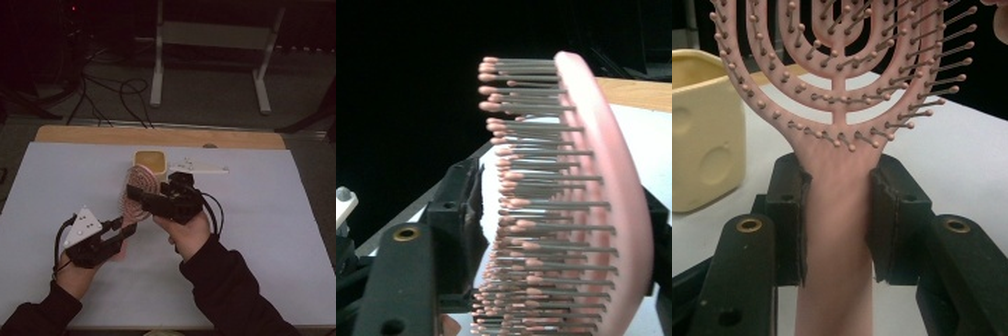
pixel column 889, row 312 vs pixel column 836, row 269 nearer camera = pixel column 836, row 269
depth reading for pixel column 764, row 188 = 28.6 cm
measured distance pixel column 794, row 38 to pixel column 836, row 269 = 6.6 cm
